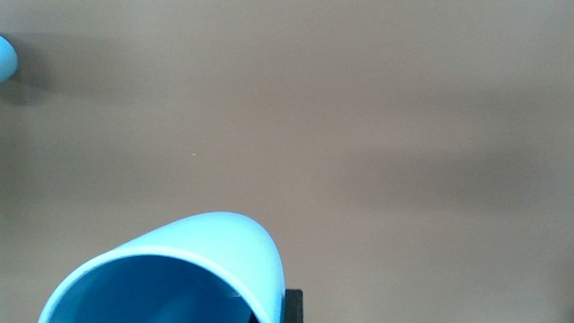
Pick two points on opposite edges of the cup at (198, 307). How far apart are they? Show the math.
Real size ≈ 7.9 cm
Edge pixels: (48, 300), (281, 312)
Apparent size = √((281 − 48)² + (312 − 300)²) = 233 px
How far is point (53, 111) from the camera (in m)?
0.50
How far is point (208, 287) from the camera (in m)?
0.23
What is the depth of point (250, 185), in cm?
52.2
